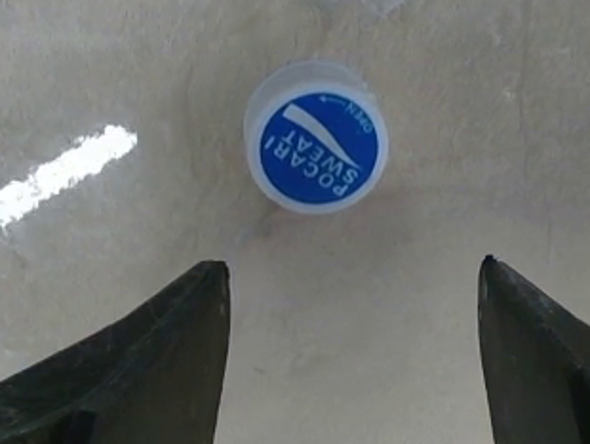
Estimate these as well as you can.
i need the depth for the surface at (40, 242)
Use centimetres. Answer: 17.6 cm
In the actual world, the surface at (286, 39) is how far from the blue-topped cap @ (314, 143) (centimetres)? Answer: 2.4 cm
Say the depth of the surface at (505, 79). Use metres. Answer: 0.165 m
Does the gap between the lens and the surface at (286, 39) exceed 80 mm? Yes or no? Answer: Yes
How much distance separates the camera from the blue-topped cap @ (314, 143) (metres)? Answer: 0.153 m
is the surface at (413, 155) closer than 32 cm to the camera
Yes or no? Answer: Yes
